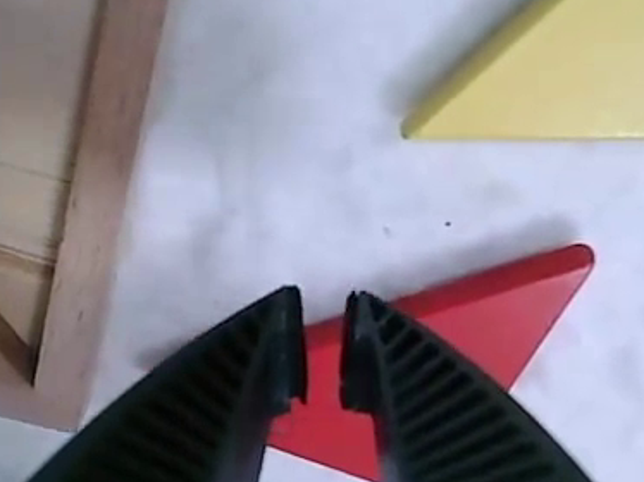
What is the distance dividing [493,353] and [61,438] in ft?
0.329

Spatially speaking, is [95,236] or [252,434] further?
[95,236]

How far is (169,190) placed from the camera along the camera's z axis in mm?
156

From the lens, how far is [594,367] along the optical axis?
165 millimetres

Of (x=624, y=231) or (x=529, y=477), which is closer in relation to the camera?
(x=529, y=477)

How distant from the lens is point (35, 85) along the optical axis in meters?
0.149

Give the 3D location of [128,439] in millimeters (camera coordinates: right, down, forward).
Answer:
(-24, 25, 100)

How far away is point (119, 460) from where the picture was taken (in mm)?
97

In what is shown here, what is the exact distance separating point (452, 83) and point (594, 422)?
8.4 cm

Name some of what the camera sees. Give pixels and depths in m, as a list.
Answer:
- red triangle (483,312): 0.157 m

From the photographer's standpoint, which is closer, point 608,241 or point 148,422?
point 148,422

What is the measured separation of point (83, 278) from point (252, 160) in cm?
4.3

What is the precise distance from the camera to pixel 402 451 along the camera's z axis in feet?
0.326

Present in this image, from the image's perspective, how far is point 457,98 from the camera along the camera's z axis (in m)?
0.139

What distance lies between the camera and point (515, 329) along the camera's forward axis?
0.521 feet

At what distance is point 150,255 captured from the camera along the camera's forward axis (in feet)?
0.533

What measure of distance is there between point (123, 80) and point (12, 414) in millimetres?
81

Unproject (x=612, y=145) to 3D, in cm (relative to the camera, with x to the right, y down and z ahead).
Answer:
(5.6, -1.8, 14.7)
